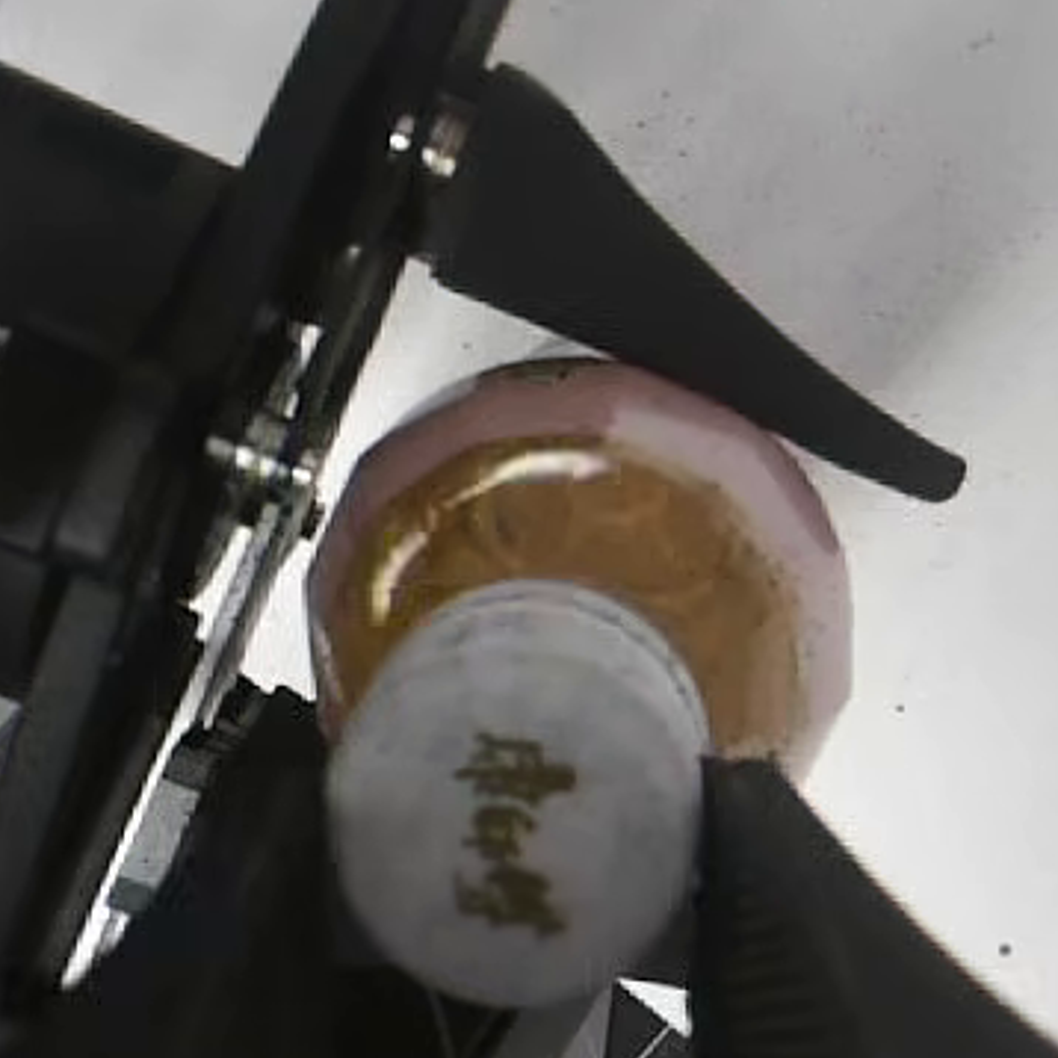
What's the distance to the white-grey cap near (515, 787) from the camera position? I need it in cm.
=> ~10.8 centimetres
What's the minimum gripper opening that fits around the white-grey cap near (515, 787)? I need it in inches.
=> ~1.1 inches
